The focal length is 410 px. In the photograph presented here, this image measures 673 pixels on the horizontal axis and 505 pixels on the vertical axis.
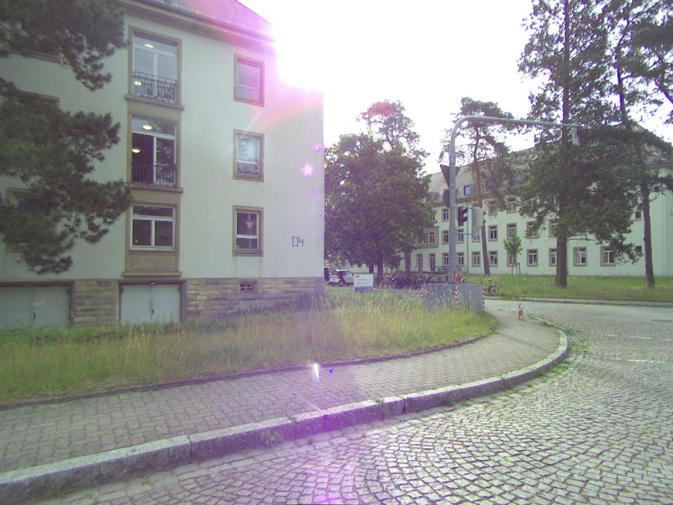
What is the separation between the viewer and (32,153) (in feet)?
26.4

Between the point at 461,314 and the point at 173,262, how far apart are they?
1239 cm

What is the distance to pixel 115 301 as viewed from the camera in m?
16.4

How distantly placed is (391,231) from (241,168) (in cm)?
1648

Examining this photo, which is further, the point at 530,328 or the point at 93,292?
the point at 93,292

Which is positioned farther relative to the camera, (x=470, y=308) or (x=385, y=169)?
(x=385, y=169)

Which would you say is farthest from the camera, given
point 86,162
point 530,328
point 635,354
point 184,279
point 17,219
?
point 184,279

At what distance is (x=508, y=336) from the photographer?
29.9 ft

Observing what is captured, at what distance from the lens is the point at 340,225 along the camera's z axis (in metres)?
33.3

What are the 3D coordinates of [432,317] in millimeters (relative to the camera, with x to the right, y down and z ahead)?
(2190, 1424, 9591)

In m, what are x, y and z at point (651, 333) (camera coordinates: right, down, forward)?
(7.48, 1.84, 10.15)

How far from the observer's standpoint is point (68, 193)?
11.0 m

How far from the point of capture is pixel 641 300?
19.7 m

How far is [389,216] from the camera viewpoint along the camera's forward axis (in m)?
38.9

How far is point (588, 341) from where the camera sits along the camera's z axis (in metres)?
9.53

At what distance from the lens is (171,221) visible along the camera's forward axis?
17.7 metres

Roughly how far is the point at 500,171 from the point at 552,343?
41.3 m

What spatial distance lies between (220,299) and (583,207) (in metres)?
19.4

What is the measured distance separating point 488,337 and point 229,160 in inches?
561

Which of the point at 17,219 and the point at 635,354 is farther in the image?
the point at 17,219

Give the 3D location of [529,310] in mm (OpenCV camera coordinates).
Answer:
(7248, 2091, 15864)

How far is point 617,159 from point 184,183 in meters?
22.4

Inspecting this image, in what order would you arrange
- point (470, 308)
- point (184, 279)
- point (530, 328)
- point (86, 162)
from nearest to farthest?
point (530, 328) < point (470, 308) < point (86, 162) < point (184, 279)
